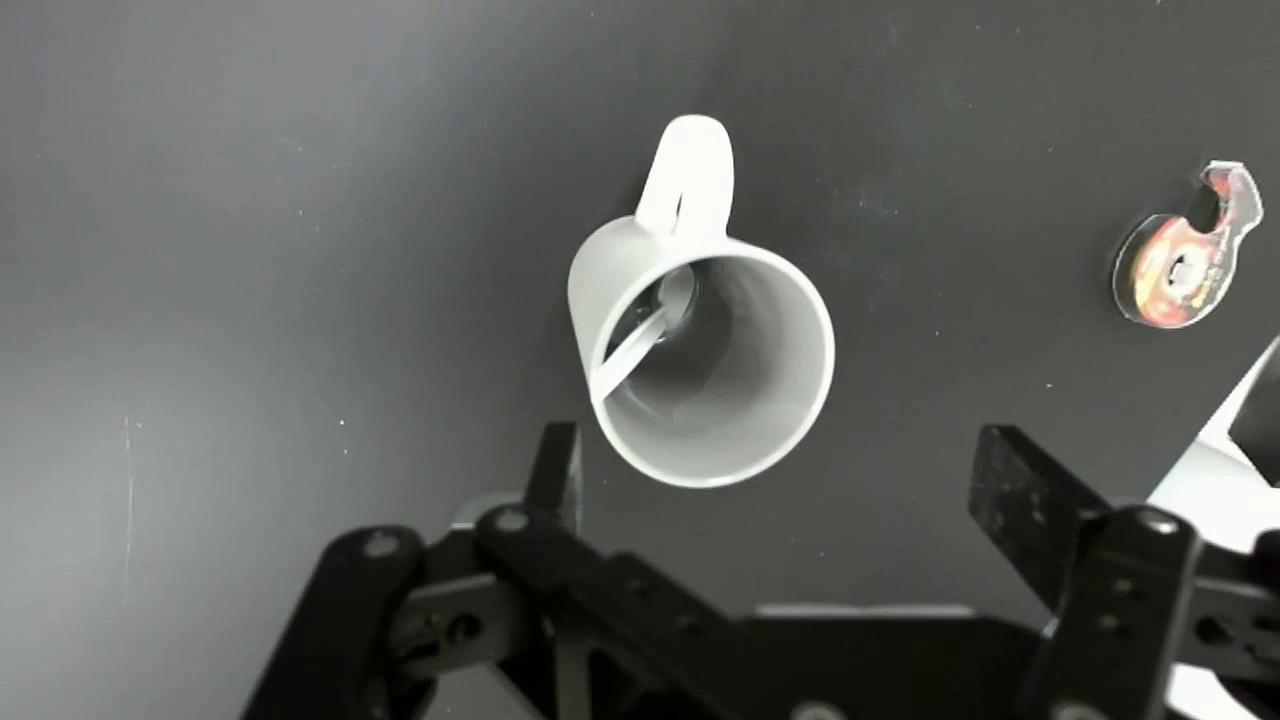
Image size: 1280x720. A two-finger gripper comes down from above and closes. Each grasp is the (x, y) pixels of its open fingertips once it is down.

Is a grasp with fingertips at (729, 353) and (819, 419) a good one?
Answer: Yes

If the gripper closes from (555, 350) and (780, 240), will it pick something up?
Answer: Yes

